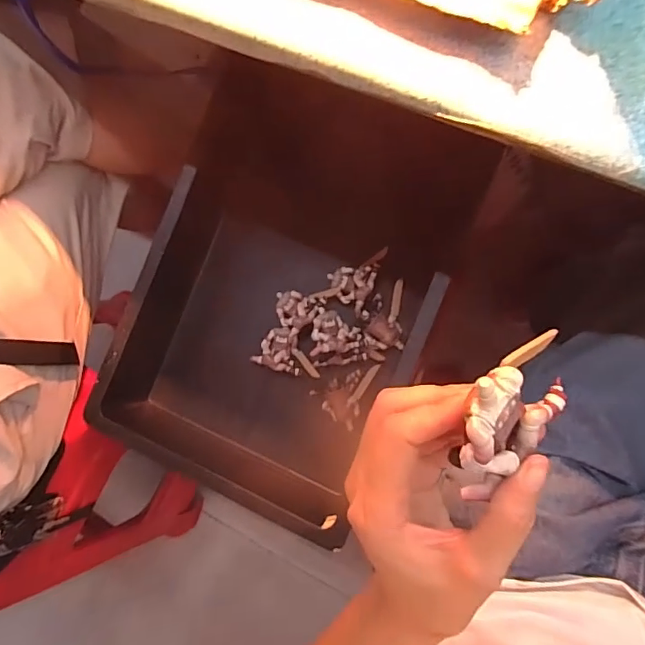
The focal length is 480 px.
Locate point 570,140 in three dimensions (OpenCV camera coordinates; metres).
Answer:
(0.127, -0.093, 0.238)

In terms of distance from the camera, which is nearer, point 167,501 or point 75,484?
point 75,484

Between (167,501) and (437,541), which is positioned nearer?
(437,541)

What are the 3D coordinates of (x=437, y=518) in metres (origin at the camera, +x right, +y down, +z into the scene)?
(0.059, 0.098, 0.244)

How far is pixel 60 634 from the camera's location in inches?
48.33

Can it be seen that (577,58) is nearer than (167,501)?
Yes

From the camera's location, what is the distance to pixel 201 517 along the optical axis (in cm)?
105.6

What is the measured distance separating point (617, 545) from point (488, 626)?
0.130 meters

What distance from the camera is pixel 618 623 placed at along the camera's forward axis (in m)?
0.351

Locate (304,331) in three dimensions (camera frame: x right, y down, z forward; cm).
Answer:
(-1.9, 0.9, 56.1)

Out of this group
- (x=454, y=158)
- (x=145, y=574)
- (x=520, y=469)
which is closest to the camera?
(x=520, y=469)

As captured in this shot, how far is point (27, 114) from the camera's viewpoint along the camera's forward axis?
0.461 metres

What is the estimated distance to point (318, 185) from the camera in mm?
570

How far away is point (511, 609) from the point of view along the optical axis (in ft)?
1.193

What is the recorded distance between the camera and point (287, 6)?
0.890 ft

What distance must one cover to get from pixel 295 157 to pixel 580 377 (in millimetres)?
378

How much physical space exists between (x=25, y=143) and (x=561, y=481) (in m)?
0.572

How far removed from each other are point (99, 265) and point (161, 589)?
0.785 metres

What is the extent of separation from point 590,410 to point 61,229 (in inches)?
21.75

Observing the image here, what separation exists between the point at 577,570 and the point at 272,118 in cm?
52.3

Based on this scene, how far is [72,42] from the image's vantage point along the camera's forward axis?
48.5cm

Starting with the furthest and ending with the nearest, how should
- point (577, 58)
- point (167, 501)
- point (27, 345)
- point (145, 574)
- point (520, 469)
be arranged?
point (145, 574), point (167, 501), point (27, 345), point (577, 58), point (520, 469)

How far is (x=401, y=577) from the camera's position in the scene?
0.204 meters
